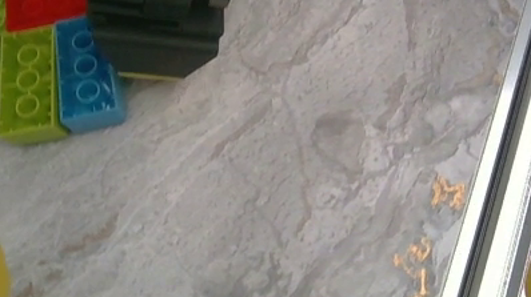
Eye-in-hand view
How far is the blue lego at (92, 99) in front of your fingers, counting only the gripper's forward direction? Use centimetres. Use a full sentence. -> Measured along the approach axis, the fingertips are short of the blue lego at (92, 99) by 18 centimetres.
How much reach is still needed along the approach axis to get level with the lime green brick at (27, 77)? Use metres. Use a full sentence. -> Ignoring sideways offset, the lime green brick at (27, 77) is ahead of the fingertips along the tool axis by 0.20 metres.
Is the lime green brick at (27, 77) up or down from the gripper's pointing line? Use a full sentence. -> In the tool frame, the vertical direction toward the lime green brick at (27, 77) is down.
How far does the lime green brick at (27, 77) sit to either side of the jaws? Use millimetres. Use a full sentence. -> The left/right gap between the gripper fingers and the lime green brick at (27, 77) measures 135 millimetres left.
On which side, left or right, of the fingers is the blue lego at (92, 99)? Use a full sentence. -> To grasp the blue lego at (92, 99), the jaws have to slide left.
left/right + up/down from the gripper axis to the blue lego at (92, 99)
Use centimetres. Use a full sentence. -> To line the gripper up with the blue lego at (92, 99) in its own frame, it should move 9 centimetres left and 6 centimetres down.
